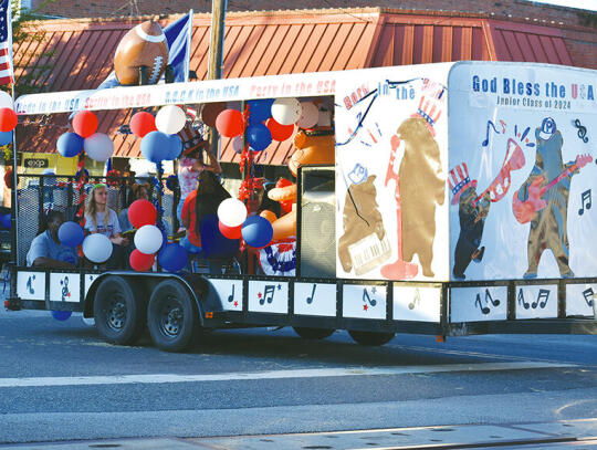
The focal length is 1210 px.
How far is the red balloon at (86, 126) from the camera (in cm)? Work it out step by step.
Endpoints: (85, 110), (84, 138)
Actual size: about 34.0 cm
Apparent size = sqrt((85 - 84)^2 + (138 - 110)^2) = 28 px
Depth = focal length * actual size / apparent size = 1210 * 34.0 / 28 = 1469.3 cm
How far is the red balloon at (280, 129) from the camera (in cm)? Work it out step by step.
Endpoints: (265, 123), (293, 132)
Actual size: about 34.5 cm
Apparent size = sqrt((293 - 265)^2 + (132 - 123)^2) = 29 px
Depth = focal length * actual size / apparent size = 1210 * 34.5 / 29 = 1439.5 cm
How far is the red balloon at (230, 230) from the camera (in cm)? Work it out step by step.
Endpoints: (219, 229), (241, 233)
Actual size: about 23.8 cm
Apparent size = sqrt((241 - 219)^2 + (233 - 229)^2) = 22 px
Depth = focal length * actual size / apparent size = 1210 * 23.8 / 22 = 1309.0 cm
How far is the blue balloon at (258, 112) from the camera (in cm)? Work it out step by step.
Endpoints: (246, 102), (273, 102)
Actual size: about 29.9 cm
Apparent size = 273 - 246 = 27 px
Depth = focal length * actual size / apparent size = 1210 * 29.9 / 27 = 1340.0 cm
